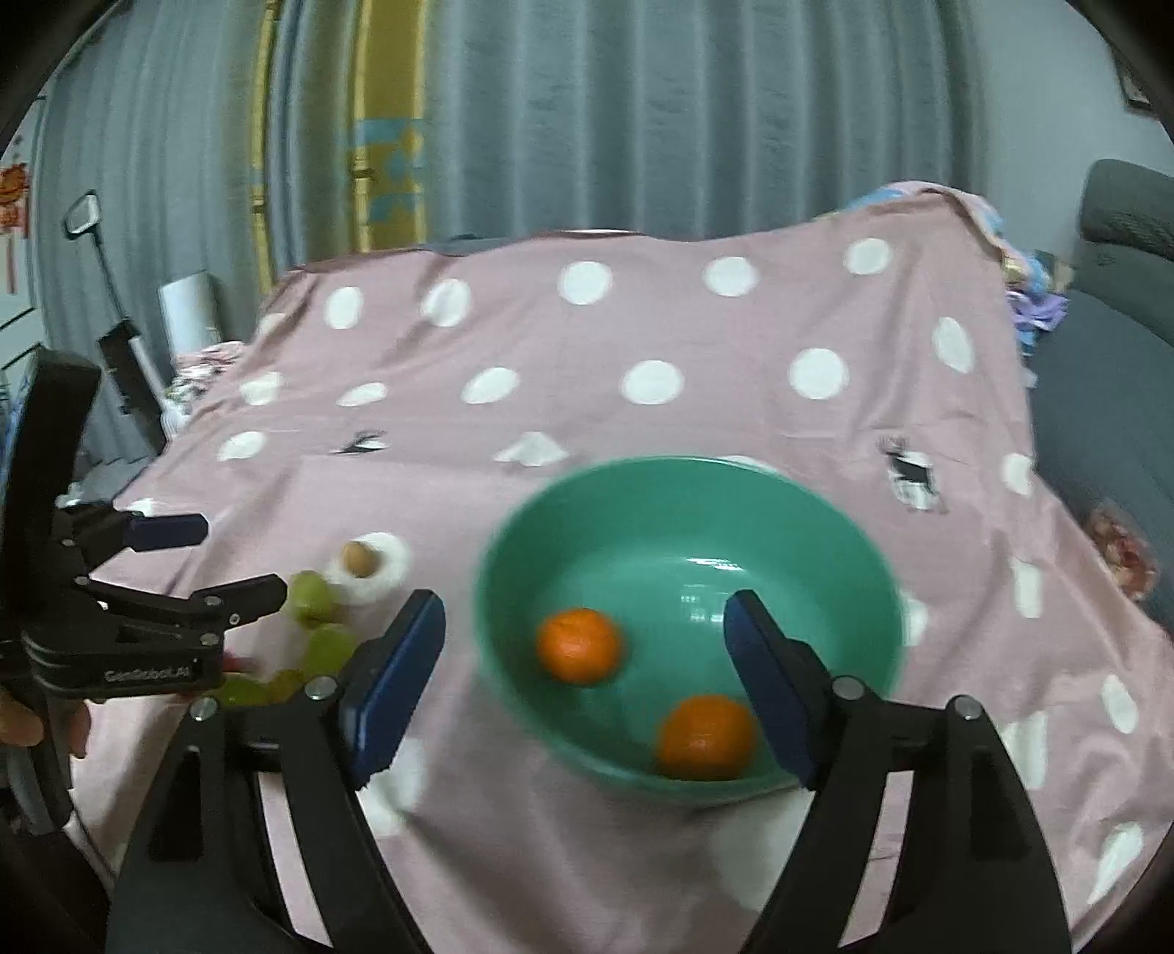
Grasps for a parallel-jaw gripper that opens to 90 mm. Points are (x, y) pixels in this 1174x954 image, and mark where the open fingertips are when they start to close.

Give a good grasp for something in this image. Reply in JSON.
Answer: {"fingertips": [[323, 560], [397, 560]]}

